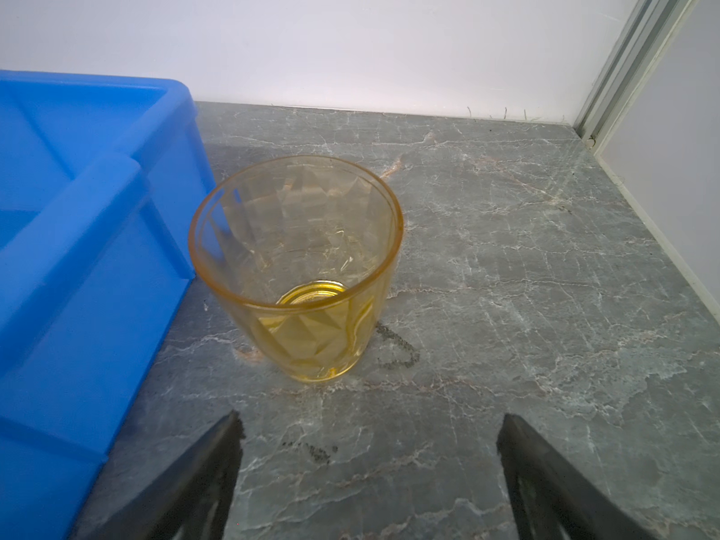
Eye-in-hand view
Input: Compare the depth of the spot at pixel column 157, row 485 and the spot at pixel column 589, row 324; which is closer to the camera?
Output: spot at pixel column 157, row 485
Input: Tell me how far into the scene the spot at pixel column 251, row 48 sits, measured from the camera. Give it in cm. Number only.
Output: 36.8
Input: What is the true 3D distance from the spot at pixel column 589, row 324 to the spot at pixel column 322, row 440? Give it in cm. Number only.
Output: 18.3
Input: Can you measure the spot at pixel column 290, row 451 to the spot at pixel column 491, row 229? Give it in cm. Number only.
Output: 20.9
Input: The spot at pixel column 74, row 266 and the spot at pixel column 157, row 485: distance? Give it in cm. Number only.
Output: 7.7
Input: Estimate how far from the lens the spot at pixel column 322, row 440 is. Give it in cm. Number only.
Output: 15.8
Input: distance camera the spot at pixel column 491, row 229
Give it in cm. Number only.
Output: 25.1
